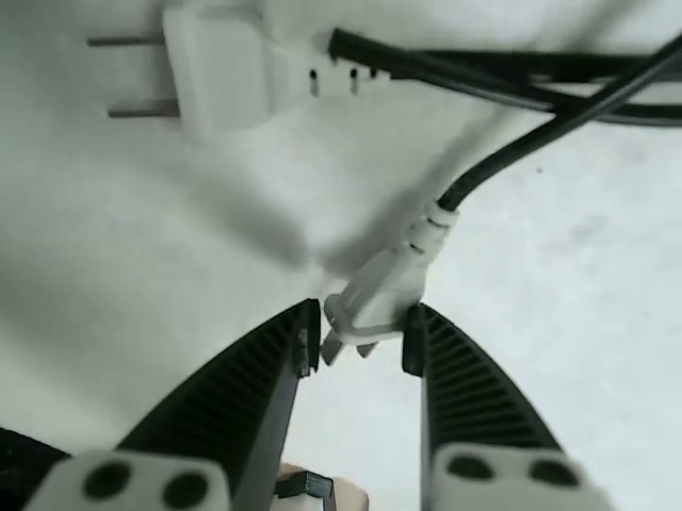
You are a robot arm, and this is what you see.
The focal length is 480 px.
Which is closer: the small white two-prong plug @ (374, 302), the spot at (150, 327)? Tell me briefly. Going with the small white two-prong plug @ (374, 302).
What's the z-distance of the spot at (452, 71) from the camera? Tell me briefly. Approximately 3 inches.
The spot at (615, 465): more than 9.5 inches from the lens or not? no
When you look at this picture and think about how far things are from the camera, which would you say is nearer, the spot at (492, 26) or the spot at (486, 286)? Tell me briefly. The spot at (492, 26), by the look of it.
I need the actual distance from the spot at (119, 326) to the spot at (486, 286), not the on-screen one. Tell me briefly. roughly 4 inches
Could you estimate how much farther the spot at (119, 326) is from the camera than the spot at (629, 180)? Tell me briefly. Something like 2 inches.
